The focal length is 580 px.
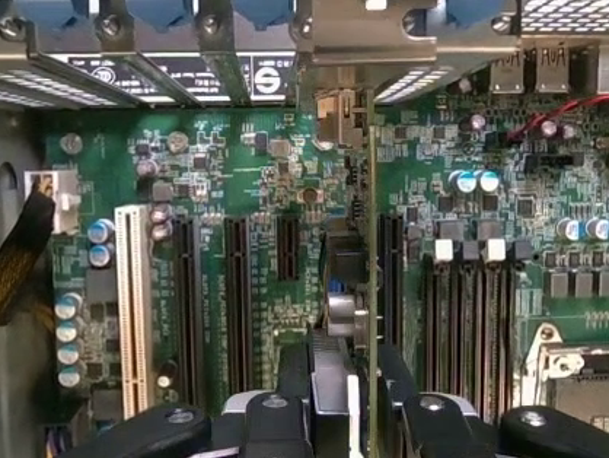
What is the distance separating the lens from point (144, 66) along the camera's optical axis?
5.33 inches

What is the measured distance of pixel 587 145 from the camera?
0.775 feet

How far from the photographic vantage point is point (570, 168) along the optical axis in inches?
9.29

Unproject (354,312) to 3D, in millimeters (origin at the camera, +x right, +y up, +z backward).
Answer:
(12, -21, -144)

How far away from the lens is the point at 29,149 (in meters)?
0.23

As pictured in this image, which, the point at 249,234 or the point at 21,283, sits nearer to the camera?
the point at 21,283

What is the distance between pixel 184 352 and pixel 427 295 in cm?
10.1

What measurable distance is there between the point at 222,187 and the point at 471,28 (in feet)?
0.43

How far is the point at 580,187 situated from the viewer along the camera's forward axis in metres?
0.24

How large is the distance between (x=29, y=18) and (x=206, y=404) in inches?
6.75

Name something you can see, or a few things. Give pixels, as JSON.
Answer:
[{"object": "gpu", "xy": [370, 222]}]

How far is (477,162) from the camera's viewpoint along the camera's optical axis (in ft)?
0.77

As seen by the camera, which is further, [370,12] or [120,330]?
[120,330]

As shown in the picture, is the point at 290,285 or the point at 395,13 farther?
the point at 290,285

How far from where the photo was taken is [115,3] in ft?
0.38

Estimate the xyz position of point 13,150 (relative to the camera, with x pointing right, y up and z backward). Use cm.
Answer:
(-10.9, 2.9, -21.2)

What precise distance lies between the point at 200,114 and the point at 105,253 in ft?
0.22

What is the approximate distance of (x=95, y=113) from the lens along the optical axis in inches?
8.82
